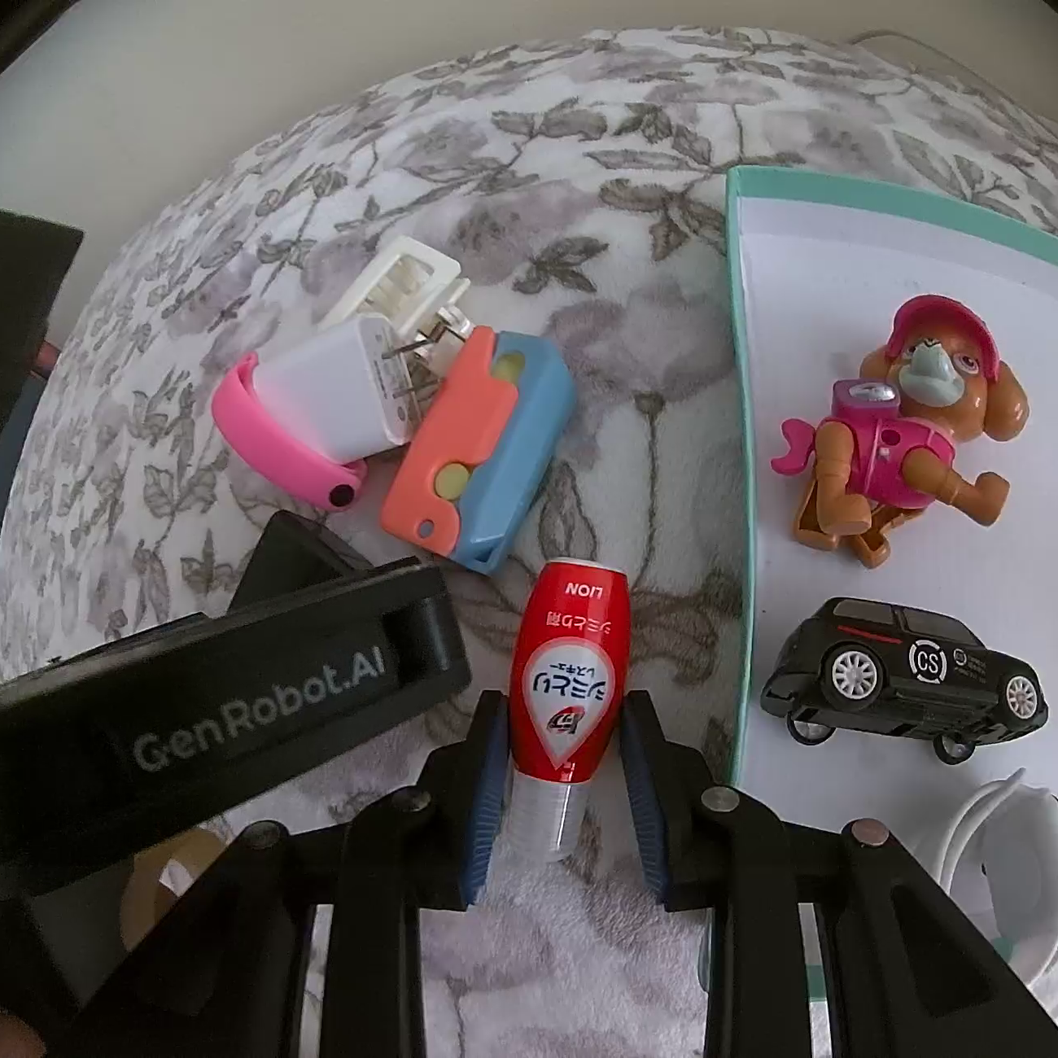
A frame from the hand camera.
**Question:** Which would be the incorrect pick if the instruction was 'take the one on the right in this view', the red bottle at (575,630) or the toy dog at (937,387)?
a: the toy dog b: the red bottle
**Answer:** b

**Question:** Which has less clearance from the photo's top edge, the black toy car or the toy dog?
a: the black toy car b: the toy dog
**Answer:** b

**Question:** If the column index for the red bottle at (575,630) were accidentally copied from the toy dog, would it be too small or too large, with columns numbered left to right?
a: too large b: too small
**Answer:** a

**Question:** Cutting away the image from the top down, is the black toy car gone before the toy dog?
a: no b: yes
**Answer:** a

**Question:** To hold on to the black toy car with a single half-width crop, which side should I cut away, left or right?
a: right b: left
**Answer:** b

**Question:** If I push the black toy car from its right side, will it move away from the centre or toward the centre of the photo?
a: toward the centre b: away from the centre
**Answer:** a

